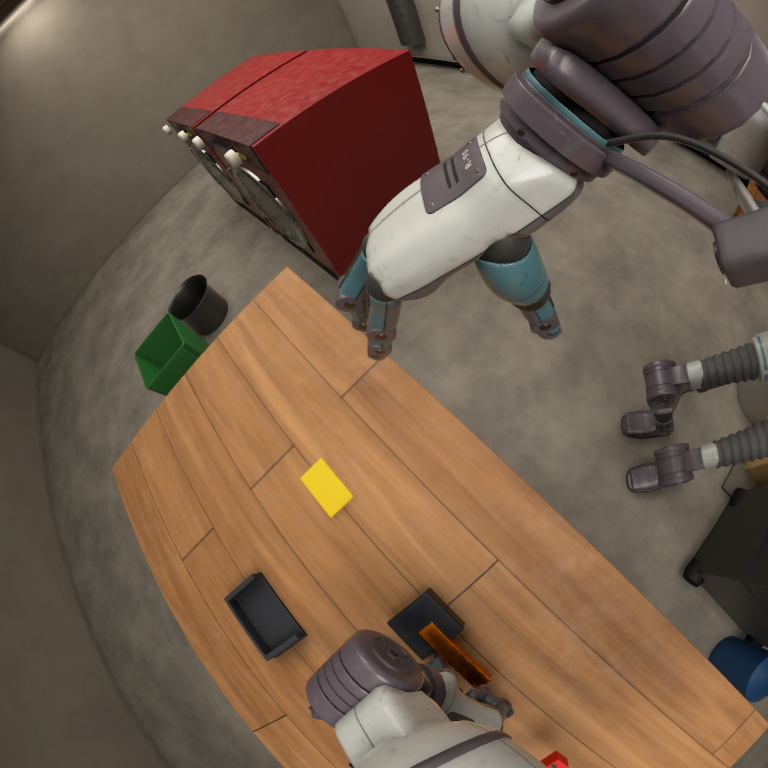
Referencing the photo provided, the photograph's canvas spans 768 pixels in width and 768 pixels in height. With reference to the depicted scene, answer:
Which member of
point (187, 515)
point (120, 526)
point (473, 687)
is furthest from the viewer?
point (120, 526)

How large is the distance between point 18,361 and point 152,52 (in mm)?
3355

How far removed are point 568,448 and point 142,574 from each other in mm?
2173

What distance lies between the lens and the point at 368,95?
1009mm

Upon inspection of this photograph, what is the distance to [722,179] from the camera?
130.4 centimetres

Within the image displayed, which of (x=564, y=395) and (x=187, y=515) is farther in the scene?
(x=564, y=395)

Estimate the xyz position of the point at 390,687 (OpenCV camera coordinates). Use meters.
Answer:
(0.005, 0.237, 0.217)

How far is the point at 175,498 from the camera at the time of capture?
666 mm

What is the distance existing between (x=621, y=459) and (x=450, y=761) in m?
1.277

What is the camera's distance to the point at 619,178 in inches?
59.32

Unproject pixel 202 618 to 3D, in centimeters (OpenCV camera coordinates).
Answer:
(-35.7, 46.2, 55.6)

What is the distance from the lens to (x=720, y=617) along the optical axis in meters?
0.749

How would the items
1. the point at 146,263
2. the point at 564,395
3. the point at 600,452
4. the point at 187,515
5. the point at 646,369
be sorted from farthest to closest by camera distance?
1. the point at 146,263
2. the point at 564,395
3. the point at 600,452
4. the point at 646,369
5. the point at 187,515

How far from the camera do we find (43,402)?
247.9 cm

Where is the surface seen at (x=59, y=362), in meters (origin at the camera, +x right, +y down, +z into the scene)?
(-3.161, -0.209, 2.573)

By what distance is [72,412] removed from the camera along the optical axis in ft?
7.224

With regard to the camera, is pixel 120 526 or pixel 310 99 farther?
pixel 120 526

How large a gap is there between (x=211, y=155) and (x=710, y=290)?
254.1cm

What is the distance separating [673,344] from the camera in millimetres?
1171

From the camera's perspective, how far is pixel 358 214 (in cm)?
138.8

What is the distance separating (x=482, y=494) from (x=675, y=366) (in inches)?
25.02

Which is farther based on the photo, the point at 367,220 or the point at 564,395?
the point at 367,220

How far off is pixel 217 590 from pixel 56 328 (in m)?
4.106
